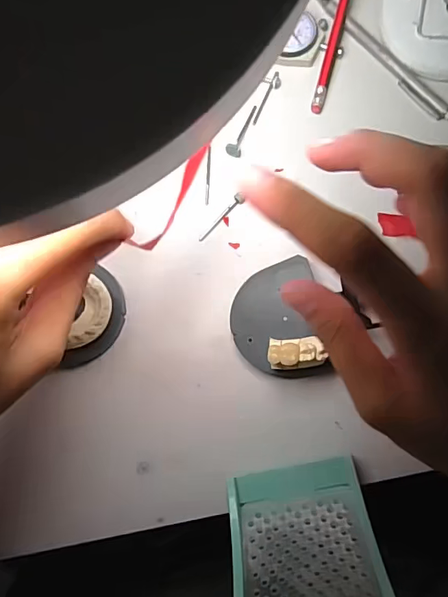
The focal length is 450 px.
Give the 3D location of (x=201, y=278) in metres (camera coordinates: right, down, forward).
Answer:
(-0.014, -0.013, 0.300)

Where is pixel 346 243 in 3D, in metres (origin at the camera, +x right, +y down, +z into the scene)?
(0.041, -0.018, 0.147)

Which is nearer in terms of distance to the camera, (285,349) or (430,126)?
(285,349)

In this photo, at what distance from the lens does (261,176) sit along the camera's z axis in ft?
0.528

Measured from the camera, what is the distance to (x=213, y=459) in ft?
0.933

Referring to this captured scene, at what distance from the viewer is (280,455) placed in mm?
286

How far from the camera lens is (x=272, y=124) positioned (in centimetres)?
31.9

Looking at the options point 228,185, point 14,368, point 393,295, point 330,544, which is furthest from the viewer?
point 228,185

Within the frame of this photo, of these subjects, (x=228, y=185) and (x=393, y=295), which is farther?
(x=228, y=185)

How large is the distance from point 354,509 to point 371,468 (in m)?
0.031

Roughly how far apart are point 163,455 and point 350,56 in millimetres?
302

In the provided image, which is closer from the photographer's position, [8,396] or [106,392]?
[8,396]

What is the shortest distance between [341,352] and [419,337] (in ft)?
0.133

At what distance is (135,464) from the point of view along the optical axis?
28.4 cm

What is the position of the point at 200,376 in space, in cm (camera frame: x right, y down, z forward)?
(-1.4, 5.0, 29.1)

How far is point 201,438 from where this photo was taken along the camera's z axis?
11.27 inches

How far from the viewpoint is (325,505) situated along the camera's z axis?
0.252 metres

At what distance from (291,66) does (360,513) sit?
297 millimetres

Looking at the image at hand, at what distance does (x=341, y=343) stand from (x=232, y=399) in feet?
0.403

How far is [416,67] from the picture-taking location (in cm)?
30.2

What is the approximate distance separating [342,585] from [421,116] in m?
0.291

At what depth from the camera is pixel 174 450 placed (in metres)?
0.285

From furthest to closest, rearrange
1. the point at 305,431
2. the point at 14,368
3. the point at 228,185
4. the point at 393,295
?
the point at 228,185 > the point at 305,431 > the point at 14,368 > the point at 393,295
